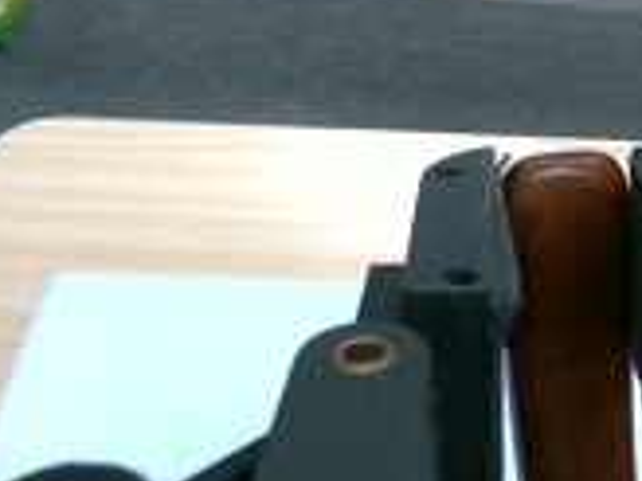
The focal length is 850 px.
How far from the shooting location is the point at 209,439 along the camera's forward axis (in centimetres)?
23.6

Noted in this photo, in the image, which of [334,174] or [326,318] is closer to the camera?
[326,318]

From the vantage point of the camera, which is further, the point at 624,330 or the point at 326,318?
the point at 326,318

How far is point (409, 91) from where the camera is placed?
1344mm

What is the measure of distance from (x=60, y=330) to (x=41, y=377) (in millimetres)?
15

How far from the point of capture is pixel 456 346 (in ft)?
0.250

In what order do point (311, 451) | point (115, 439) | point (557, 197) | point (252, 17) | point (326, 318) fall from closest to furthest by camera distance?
point (311, 451) < point (557, 197) < point (115, 439) < point (326, 318) < point (252, 17)

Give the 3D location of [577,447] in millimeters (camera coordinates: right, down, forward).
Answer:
(32, 26, 104)

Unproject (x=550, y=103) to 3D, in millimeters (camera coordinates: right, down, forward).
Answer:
(372, -221, 1330)

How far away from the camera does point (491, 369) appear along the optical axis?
7.7 centimetres

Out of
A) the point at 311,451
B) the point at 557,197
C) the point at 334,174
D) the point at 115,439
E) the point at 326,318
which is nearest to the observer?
the point at 311,451

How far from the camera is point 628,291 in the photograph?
3.98 inches

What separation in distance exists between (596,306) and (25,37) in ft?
4.732

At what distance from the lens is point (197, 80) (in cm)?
135.4

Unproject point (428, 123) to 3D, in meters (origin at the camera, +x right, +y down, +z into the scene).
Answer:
(0.167, -0.180, 1.293)

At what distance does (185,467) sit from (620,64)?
1.345 meters

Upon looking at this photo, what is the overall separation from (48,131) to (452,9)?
1.262 m

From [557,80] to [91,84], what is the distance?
0.731 metres

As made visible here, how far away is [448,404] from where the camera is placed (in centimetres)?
7.8

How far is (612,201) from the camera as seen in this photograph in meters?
0.098

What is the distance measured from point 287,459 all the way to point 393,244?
0.244 meters

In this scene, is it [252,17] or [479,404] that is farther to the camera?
[252,17]

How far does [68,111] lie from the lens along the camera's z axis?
1.306 m
